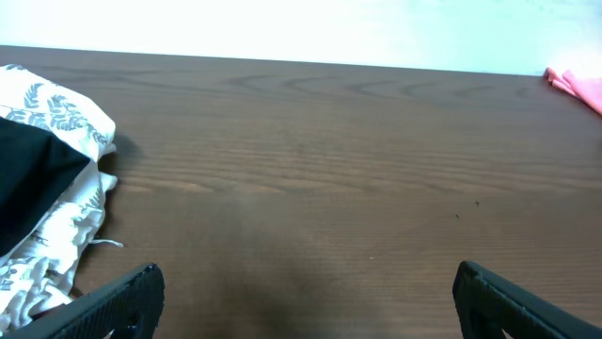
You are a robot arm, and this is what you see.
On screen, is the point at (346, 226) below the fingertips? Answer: No.
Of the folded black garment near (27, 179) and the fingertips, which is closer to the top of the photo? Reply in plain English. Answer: The folded black garment near (27, 179) is nearer the top of the photo than the fingertips.
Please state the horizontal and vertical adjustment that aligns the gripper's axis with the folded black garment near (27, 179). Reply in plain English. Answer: The in-plane displacement from the gripper axis to the folded black garment near (27, 179) amounts to 18.3 centimeters to the left and 2.2 centimeters down.
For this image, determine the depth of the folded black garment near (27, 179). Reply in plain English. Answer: Relative to the camera, the folded black garment near (27, 179) sits at a depth of 20.1 centimeters.
